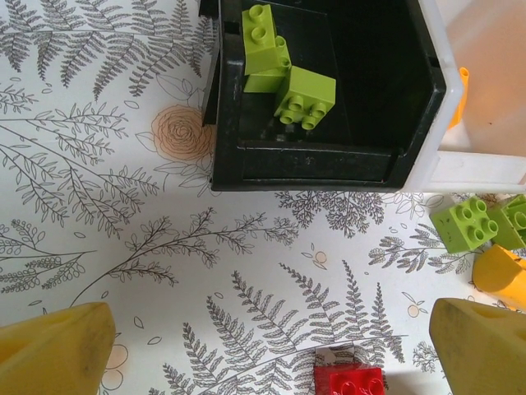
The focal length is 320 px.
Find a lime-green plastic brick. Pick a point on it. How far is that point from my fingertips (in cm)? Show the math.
Where the fingertips would meet: at (271, 315), depth ≈ 9.4 cm
Lime-green plastic brick: at (464, 226), depth ≈ 22.2 cm
Forward = object depth - fingertip depth = 22.2 - 9.4 = 12.8 cm
Right of the fingertips ≈ 13.7 cm
Down from the fingertips ≈ -1.4 cm
Distance = √(forward² + right² + down²) = √(12.8² + 13.7² + (-1.4)²) = 18.8 cm
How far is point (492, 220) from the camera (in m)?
0.224
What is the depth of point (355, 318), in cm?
19.7
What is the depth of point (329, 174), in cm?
18.3
